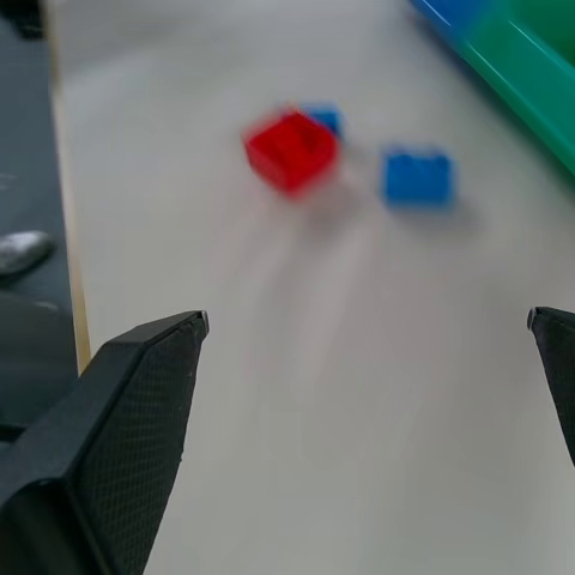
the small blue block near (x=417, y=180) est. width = 3.2 centimetres
